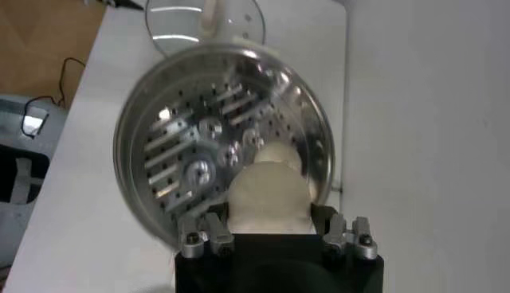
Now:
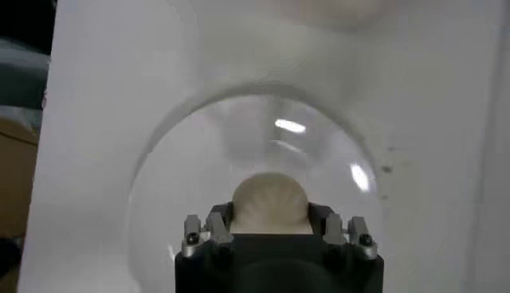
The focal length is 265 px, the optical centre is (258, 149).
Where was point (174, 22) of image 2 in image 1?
[108, 246]
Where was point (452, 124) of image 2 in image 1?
out of view
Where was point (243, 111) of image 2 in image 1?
out of view
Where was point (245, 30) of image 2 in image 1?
[160, 247]
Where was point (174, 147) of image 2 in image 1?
out of view
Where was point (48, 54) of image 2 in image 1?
out of view
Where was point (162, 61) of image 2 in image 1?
[95, 277]
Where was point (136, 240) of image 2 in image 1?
out of view
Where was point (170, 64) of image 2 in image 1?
[101, 278]
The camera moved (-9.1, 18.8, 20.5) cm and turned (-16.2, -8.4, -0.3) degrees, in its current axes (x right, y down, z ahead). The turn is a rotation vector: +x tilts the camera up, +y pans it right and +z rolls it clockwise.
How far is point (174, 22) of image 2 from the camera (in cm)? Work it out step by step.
Same point in image 1: (108, 246)
Lens distortion: small
With the camera's turn undone = (108, 246) rotated by (16.2, 8.4, 0.3) degrees = (162, 163)
Disparity in y = 163 - 22 = 141 px
Pixels from centre = 163 - 149 = 14 px
Depth = (focal length * move down - pixels from centre * move ahead) / disparity = (265 * 18.8 - 14 * 20.5) / 141 = (4982 - 287) / 141 = 4695 / 141 = 33.3 cm
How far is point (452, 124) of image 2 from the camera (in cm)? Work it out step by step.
Same point in image 1: out of view, so can't triangulate
Depth by eye ~ 38.1 cm
